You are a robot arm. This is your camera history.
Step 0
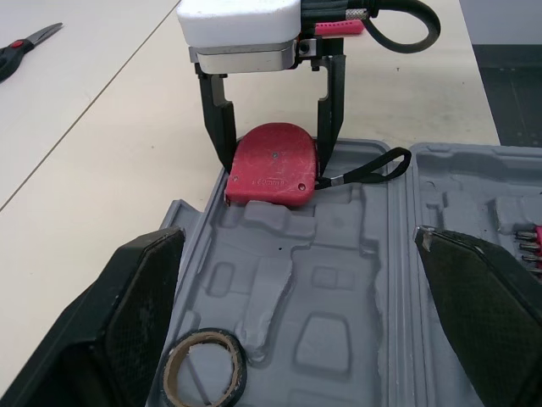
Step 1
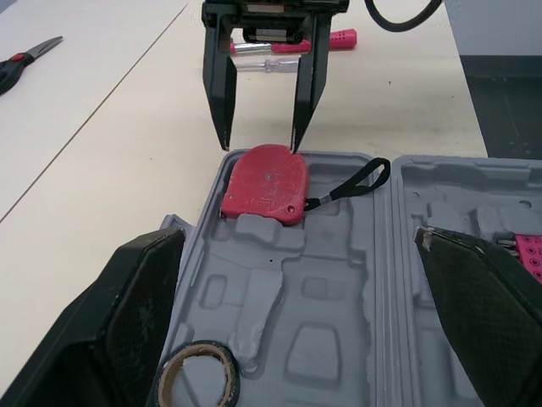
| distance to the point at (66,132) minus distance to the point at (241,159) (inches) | 3.5 |
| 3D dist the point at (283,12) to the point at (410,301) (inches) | 6.5 |
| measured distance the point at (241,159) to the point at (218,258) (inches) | 3.2 |
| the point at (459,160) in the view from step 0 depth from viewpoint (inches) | 8.9 |
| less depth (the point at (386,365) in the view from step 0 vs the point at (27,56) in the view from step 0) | point at (386,365) in the view from step 0 |
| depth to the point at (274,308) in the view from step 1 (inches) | 7.5 |
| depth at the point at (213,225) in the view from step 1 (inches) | 9.3 |
